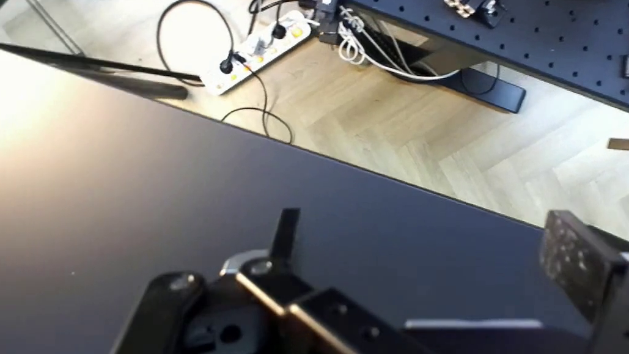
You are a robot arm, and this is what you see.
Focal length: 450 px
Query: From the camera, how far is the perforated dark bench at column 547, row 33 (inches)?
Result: I'd say 18.8in.
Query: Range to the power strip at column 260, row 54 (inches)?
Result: Depth: 47.4in.
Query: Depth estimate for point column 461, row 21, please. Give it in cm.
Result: Roughly 48.1cm.
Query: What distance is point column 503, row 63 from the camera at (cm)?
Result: Estimated at 50.8cm.
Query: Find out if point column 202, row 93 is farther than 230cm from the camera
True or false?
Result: False.
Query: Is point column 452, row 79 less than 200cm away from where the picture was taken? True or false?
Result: True.
